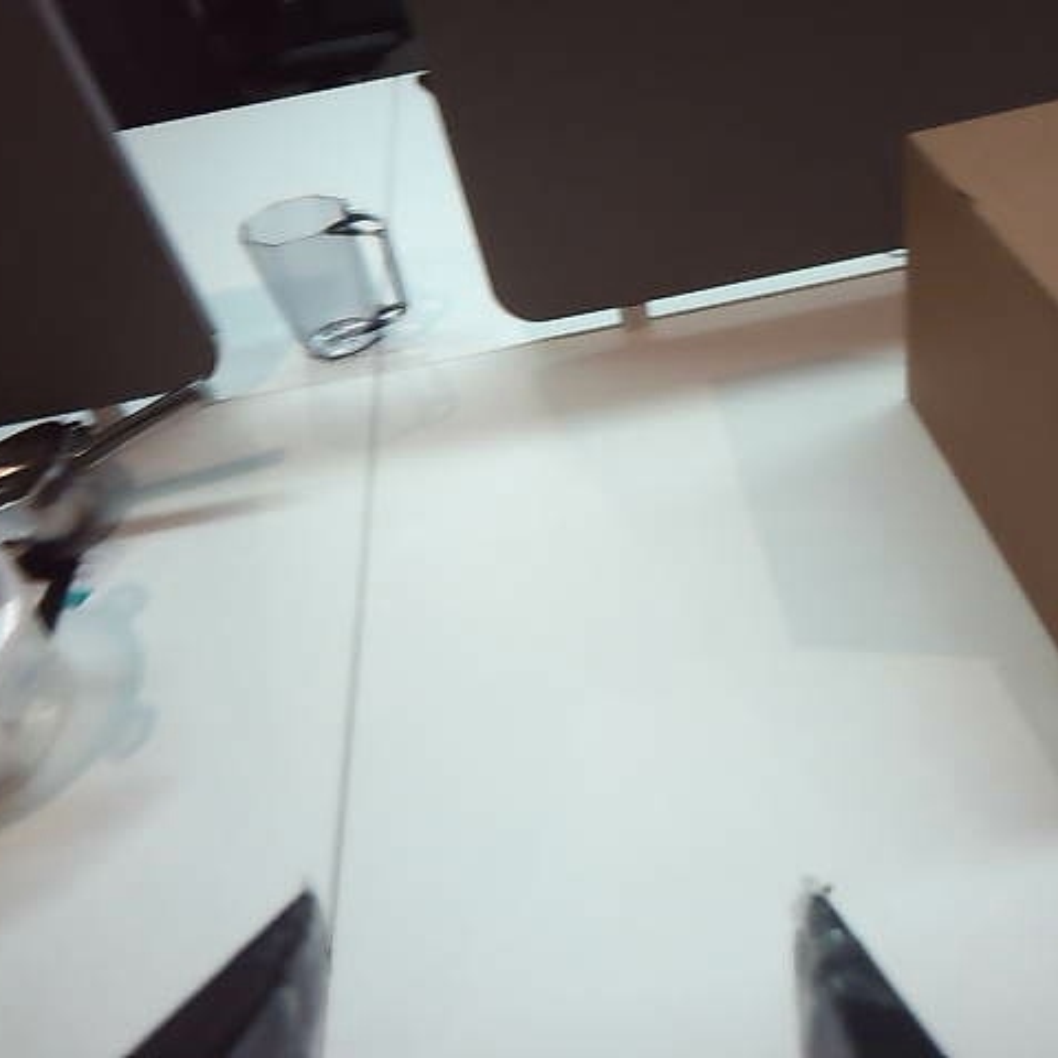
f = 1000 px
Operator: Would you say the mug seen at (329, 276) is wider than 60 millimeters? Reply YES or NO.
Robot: YES
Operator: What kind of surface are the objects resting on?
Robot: They are on a smooth white tabletop with a thin dark seam running across it.
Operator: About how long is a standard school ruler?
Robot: A standard school ruler is about 30 centimetres long, or 12 inches.
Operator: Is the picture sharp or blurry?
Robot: Somewhat blurry
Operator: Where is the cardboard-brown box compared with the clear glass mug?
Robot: To the right of it
